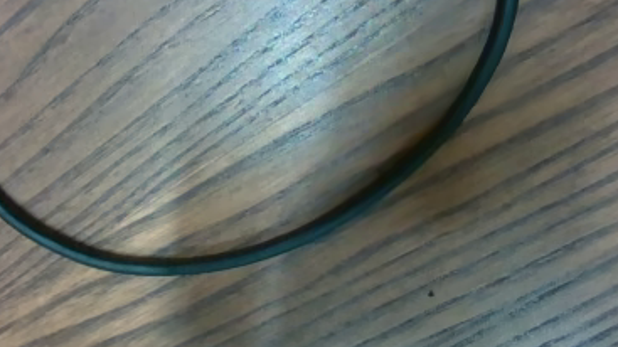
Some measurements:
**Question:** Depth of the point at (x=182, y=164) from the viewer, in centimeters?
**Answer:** ~14.7 cm

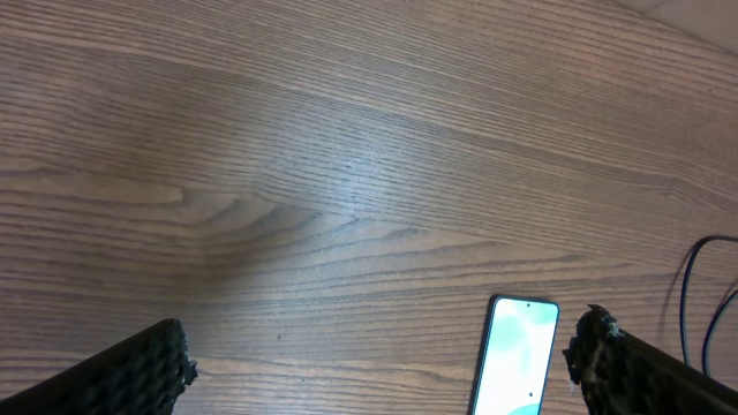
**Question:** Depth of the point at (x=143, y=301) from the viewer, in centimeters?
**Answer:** ~26.6 cm

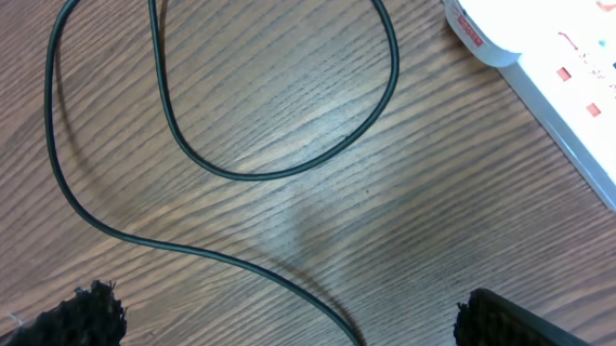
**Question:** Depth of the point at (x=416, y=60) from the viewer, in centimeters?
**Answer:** ~21.3 cm

